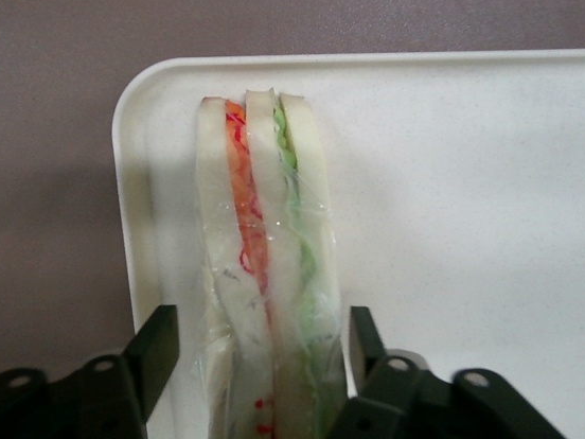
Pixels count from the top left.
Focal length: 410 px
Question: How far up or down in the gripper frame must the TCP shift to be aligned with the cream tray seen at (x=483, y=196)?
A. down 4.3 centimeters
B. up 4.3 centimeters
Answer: B

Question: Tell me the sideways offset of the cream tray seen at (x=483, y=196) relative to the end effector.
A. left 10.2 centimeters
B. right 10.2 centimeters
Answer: B

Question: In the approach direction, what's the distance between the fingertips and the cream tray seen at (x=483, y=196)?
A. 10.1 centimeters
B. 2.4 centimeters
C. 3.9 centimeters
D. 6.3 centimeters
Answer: C

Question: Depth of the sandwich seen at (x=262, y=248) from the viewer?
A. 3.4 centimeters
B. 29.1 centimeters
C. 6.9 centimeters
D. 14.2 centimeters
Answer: D

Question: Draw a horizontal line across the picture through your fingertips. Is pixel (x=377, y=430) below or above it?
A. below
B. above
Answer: A

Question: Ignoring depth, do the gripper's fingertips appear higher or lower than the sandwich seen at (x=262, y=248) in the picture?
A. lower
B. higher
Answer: A

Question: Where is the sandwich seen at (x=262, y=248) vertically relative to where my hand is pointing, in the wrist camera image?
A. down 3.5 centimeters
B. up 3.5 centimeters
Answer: B

